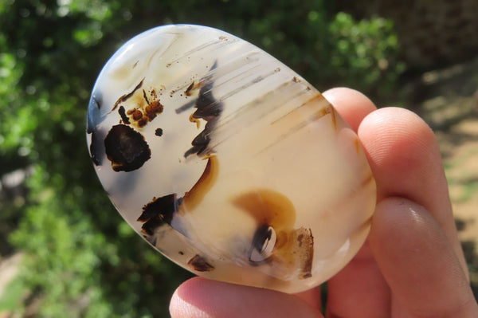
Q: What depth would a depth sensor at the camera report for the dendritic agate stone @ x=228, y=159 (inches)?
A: 4.9
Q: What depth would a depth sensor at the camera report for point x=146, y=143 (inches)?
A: 5.0
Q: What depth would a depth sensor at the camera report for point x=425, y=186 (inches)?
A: 5.4
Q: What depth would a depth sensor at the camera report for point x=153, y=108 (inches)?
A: 5.0
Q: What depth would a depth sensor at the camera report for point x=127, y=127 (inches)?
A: 5.0
